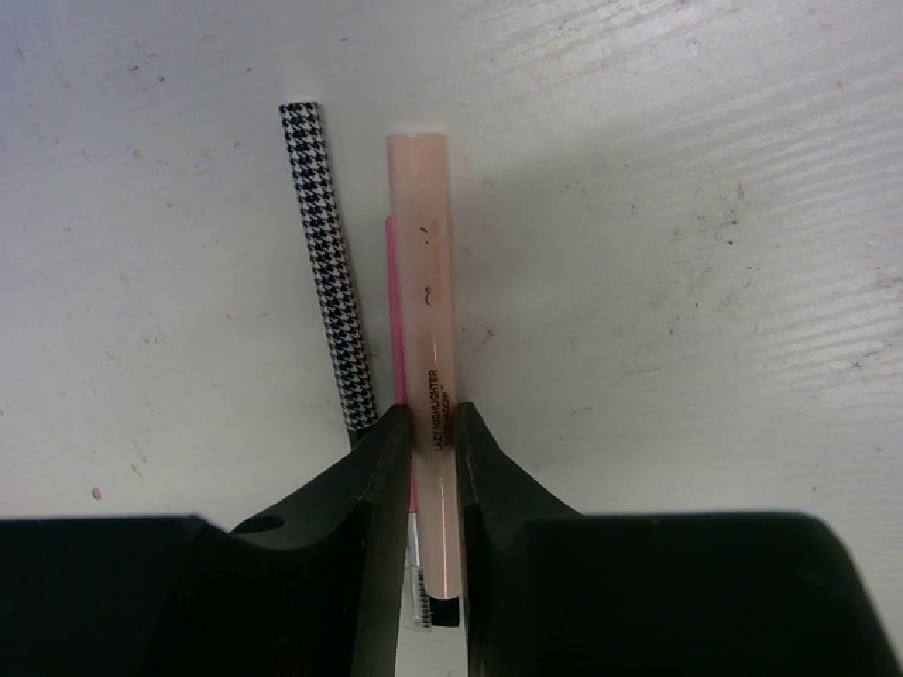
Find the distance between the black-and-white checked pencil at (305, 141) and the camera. 5.3 inches.
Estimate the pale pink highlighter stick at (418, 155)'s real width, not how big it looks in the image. That'd be about 0.5 inches.
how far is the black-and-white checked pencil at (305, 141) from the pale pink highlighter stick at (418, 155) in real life Estimated: 1.1 inches.
